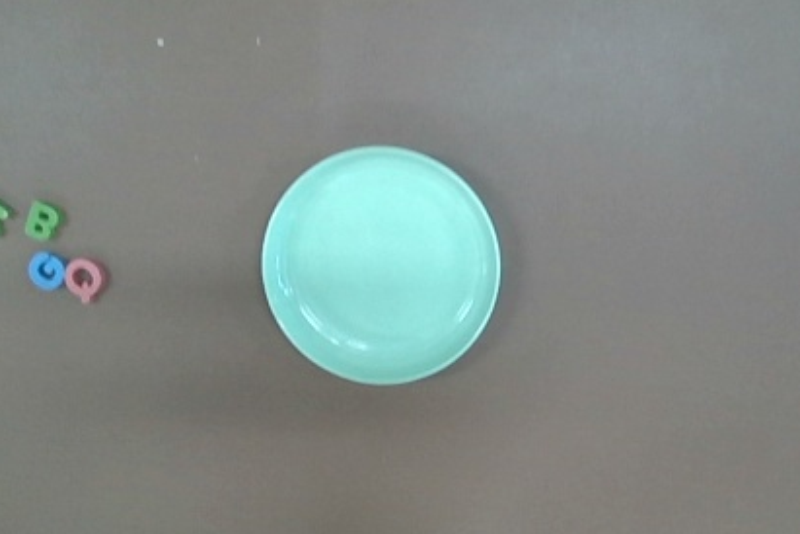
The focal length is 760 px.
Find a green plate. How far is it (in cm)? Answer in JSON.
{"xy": [380, 256], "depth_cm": 64.8}
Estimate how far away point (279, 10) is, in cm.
61.3
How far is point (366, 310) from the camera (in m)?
0.66
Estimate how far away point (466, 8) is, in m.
0.61
